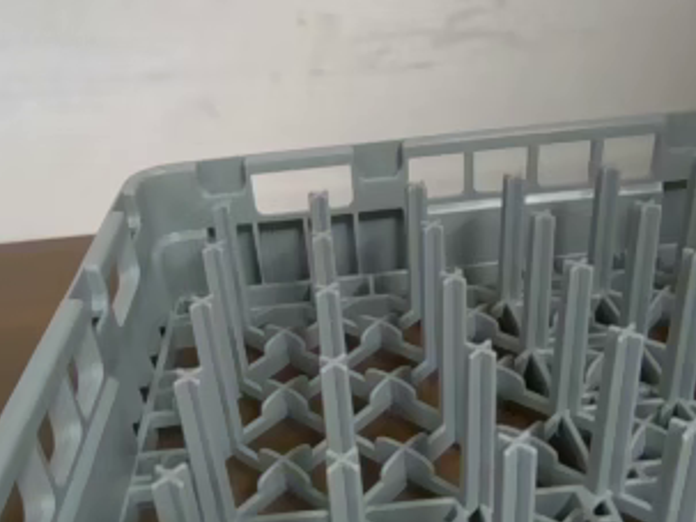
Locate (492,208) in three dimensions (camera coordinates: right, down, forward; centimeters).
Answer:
(9.1, -3.3, 47.8)

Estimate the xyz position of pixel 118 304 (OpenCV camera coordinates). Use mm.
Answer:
(-114, 22, 366)

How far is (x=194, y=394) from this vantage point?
0.916 feet

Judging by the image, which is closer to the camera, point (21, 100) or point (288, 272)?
point (288, 272)

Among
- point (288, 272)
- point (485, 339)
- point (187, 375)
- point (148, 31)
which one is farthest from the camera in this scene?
point (148, 31)

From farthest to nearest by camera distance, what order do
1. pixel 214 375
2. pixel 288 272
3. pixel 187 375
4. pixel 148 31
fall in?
1. pixel 148 31
2. pixel 288 272
3. pixel 214 375
4. pixel 187 375

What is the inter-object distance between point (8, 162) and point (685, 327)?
515 millimetres

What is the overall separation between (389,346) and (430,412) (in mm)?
70

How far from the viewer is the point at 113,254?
366mm

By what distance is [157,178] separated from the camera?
0.443 meters

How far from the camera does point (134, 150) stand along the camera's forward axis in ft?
1.983

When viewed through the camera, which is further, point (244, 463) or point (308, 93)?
point (308, 93)

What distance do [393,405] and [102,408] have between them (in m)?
0.150

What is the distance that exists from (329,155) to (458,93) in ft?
0.597

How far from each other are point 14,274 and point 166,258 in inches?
7.53

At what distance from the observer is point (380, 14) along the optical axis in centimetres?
57.6

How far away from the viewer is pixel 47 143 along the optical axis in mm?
597

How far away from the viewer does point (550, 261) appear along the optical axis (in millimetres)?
410

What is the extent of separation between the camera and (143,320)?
0.401 m

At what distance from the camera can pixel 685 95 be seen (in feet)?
2.054

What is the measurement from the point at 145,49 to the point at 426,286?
11.60 inches

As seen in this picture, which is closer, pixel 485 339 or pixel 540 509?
pixel 540 509

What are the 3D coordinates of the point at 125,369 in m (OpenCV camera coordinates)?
(-0.107, 0.052, 0.354)
